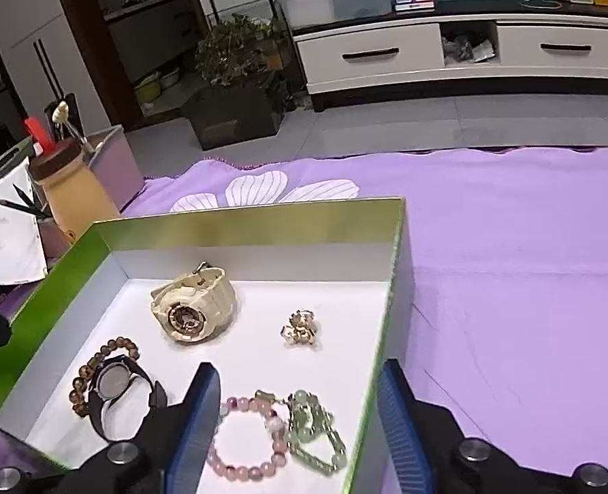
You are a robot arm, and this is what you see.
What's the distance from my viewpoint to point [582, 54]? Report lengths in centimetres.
Around 131.4 centimetres.
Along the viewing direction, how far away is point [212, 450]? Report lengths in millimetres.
Around 224 millimetres.
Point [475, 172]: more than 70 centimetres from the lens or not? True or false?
False.
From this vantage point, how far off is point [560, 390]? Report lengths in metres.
Around 0.198 metres.
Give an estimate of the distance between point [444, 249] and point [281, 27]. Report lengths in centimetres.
Around 179.4 centimetres.
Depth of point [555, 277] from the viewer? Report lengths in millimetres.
Around 263 millimetres.
